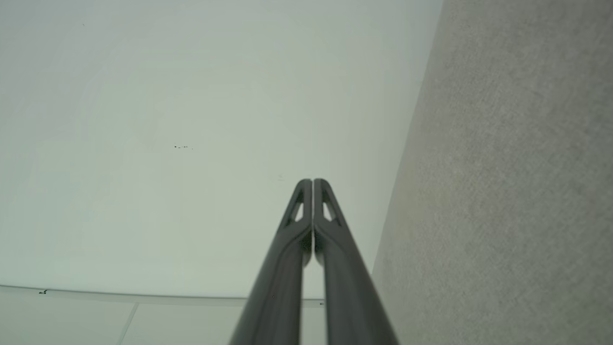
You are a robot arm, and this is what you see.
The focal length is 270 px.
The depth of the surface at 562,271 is 14.2 cm.
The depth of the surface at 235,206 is 80.3 cm.
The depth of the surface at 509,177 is 18.4 cm.
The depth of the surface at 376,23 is 50.5 cm.
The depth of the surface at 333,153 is 67.9 cm.
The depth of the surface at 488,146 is 20.9 cm.
